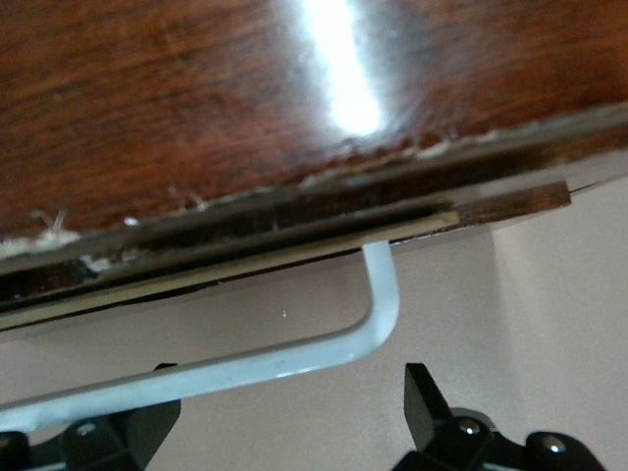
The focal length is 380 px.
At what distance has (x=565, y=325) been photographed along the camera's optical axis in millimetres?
244

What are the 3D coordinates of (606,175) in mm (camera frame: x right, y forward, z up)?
(79, 103, 18)

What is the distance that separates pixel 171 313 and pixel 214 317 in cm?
3.1

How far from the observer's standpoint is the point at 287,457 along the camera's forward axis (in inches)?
9.66

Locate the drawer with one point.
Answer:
(295, 240)

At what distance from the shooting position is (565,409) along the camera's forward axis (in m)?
0.238

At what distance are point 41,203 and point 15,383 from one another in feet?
0.962

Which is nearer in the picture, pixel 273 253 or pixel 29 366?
pixel 273 253

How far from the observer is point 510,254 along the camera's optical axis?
0.251 m

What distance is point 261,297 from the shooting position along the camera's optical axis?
259mm

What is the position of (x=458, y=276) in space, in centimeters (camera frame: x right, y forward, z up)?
(9.4, 25.2, -2.4)

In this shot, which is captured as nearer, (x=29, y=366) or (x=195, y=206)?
(x=195, y=206)

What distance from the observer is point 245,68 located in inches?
2.04

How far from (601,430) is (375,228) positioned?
0.247 m

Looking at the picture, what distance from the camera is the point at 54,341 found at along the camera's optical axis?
266 millimetres

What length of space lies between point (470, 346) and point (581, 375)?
0.070 meters

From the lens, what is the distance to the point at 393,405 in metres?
0.245

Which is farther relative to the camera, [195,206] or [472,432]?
[472,432]
